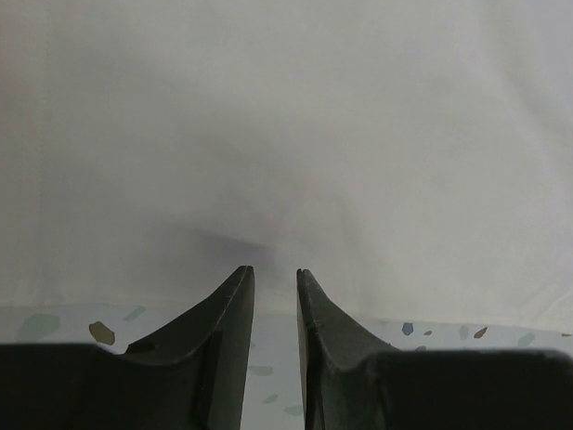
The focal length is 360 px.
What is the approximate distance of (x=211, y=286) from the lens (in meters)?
0.170

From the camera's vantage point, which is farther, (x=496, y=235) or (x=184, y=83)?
(x=496, y=235)

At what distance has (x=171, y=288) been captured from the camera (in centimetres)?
16.6

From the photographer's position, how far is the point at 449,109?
17.2cm

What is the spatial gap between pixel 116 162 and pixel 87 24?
4.9 centimetres

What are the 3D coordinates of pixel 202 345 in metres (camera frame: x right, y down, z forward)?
(-0.017, 0.026, 0.073)

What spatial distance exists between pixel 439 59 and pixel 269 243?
0.116 m

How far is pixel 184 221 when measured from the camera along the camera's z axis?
0.517 ft

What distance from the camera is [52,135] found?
13.6 centimetres

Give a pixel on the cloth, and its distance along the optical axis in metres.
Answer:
(289,129), 0.157 metres

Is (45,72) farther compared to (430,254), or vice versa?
(430,254)

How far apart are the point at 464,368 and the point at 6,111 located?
16.1 cm

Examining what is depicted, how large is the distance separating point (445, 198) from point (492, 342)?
114 mm

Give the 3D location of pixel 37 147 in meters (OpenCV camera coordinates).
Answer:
(-0.093, -0.025, 0.136)

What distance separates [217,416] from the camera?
0.265 feet

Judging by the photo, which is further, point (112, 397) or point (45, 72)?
point (45, 72)

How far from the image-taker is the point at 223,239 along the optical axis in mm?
164

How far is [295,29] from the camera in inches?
5.71
